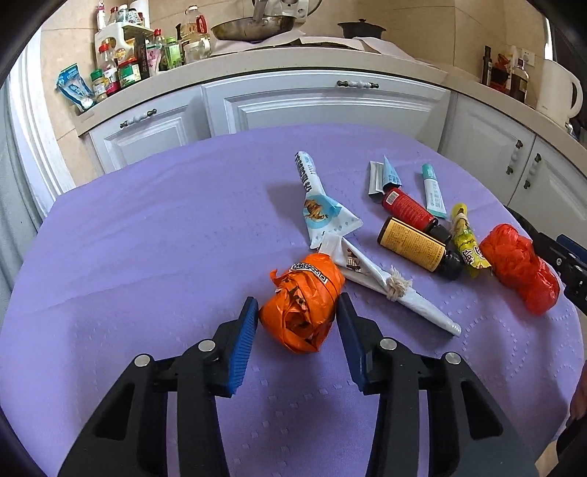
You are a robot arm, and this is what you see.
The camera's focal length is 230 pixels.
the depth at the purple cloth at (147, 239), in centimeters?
19cm from the camera.
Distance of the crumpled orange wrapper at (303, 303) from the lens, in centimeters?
The crumpled orange wrapper at (303, 303) sits about 10cm away.
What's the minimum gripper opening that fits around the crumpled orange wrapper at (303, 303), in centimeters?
Somewhere near 3cm.
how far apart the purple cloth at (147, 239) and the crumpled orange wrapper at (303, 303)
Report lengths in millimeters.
Looks like 178mm.
